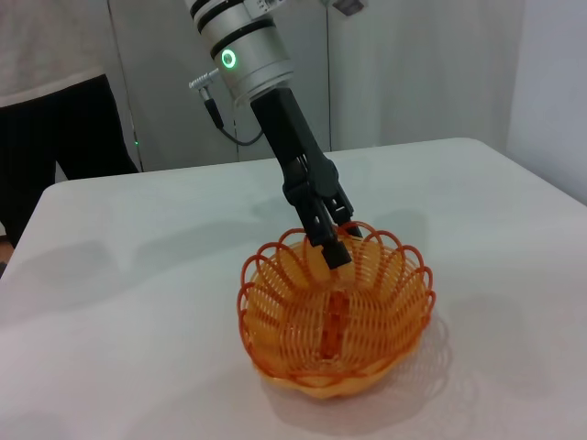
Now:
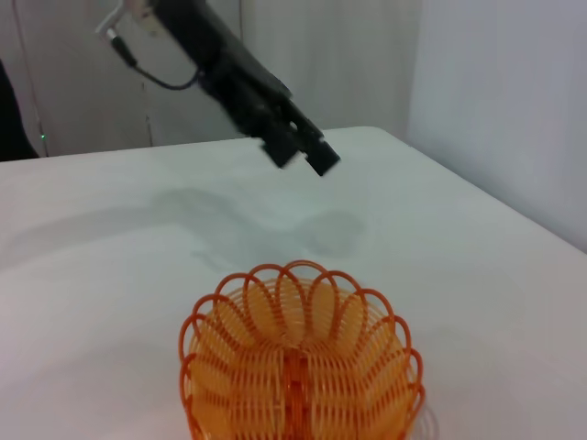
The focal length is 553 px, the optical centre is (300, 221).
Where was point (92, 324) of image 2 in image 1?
[174, 348]
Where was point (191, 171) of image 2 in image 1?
[275, 186]
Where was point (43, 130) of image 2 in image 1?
[137, 137]
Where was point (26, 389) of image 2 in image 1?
[108, 416]
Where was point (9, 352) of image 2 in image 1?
[94, 375]
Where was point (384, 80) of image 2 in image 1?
[478, 85]
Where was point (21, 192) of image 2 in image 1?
[113, 206]
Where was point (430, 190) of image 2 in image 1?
[533, 208]
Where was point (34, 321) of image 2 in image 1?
[119, 343]
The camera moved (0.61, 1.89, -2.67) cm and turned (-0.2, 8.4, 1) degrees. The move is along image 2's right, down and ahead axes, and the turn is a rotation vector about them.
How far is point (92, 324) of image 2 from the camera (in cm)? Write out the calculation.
Match in image 1: (174, 348)
Lens distortion: small
With the camera's turn undone = (174, 348) rotated by (0.2, -8.4, -1) degrees = (88, 355)
Disparity in y = 355 - 324 = 31 px
Pixels from centre = 355 - 221 = 134 px
Depth = (focal length × move down - pixels from centre × move ahead) / disparity = (553 × 1.89 - 134 × (-2.67)) / 31 = (1045.17 - (-357.78)) / 31 = 1402.95 / 31 = 45.3 cm
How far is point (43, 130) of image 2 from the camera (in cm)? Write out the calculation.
Match in image 1: (137, 137)
Lens distortion: small
With the camera's turn undone = (137, 137) rotated by (0.2, -8.4, -1) degrees = (43, 134)
Disparity in y = 134 - 130 = 4 px, too small to triangulate
Depth by eye ≈ 201.8 cm
